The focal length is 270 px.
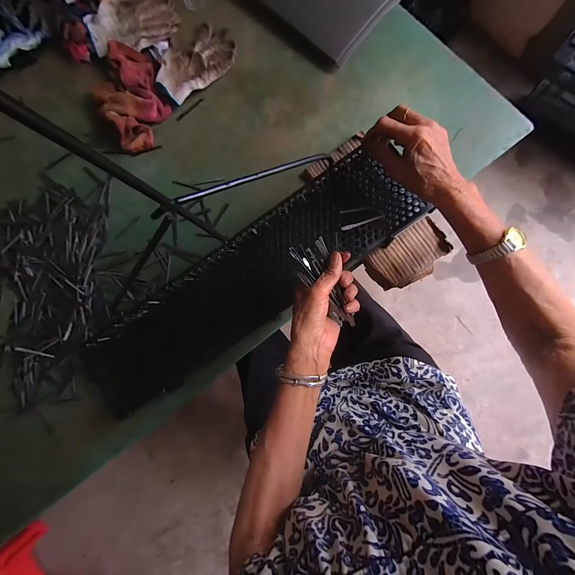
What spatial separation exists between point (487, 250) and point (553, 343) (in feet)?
0.408

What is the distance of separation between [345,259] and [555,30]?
1.243 metres

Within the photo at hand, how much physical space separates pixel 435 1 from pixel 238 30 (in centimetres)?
84.5

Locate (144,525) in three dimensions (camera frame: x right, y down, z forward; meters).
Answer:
(-0.582, 0.971, 1.091)

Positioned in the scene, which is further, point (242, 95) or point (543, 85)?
point (543, 85)

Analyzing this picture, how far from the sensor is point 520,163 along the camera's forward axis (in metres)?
1.005

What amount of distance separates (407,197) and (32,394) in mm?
768

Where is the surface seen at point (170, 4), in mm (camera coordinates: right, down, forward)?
(-241, -584, 552)

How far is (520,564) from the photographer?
16.1cm

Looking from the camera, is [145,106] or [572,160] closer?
[145,106]

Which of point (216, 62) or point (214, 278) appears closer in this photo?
point (214, 278)

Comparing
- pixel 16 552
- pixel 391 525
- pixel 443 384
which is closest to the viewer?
pixel 391 525

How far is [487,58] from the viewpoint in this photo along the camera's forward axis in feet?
3.396

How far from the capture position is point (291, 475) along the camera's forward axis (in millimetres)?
312

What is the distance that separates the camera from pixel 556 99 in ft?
2.801

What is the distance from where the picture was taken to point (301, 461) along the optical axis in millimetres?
318

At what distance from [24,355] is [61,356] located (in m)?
0.067

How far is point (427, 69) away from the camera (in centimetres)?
48.1

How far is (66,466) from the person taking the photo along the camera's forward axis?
20.79 inches

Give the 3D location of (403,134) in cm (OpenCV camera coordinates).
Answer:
(14.0, -18.5, 32.5)

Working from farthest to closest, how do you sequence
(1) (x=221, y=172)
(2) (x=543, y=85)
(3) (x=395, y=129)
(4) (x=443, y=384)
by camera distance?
(2) (x=543, y=85) → (1) (x=221, y=172) → (4) (x=443, y=384) → (3) (x=395, y=129)

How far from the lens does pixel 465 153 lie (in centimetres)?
46.4

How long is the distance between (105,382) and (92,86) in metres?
0.587
